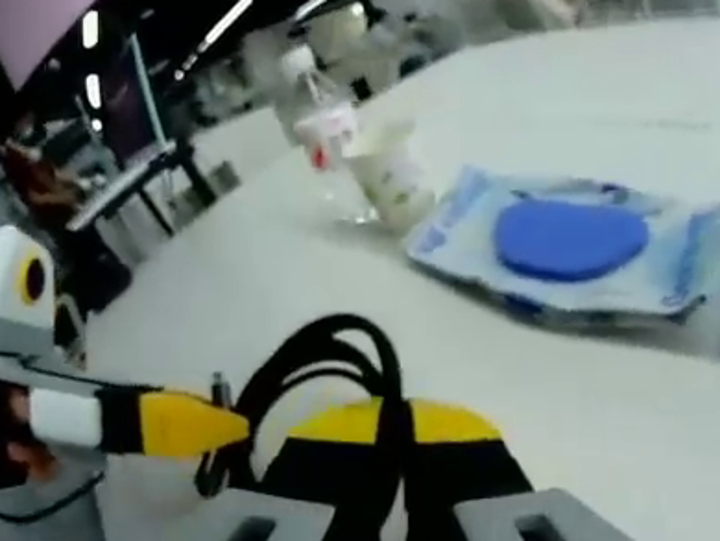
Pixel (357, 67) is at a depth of 178.0 inches.
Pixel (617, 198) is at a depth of 9.0 inches.
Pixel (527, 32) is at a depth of 73.4 inches.
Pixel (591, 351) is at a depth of 6.6 inches.
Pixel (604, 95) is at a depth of 15.0 inches.
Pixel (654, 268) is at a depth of 6.7 inches.
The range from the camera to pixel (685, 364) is 5.2 inches.
